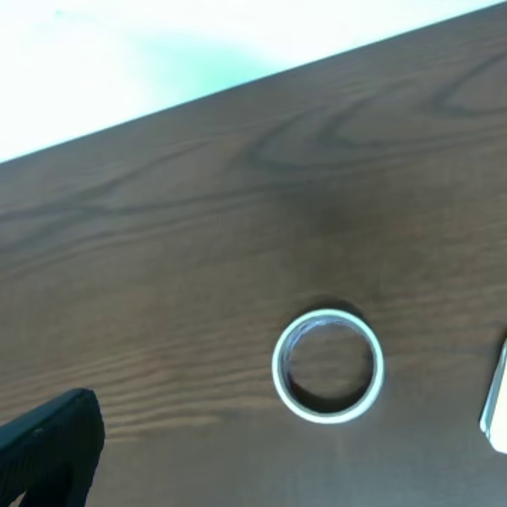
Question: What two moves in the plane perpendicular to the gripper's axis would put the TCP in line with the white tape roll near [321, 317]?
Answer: 1.2 centimetres to the right, 14.7 centimetres down.

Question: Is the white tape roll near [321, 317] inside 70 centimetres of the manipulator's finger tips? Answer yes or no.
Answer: Yes.

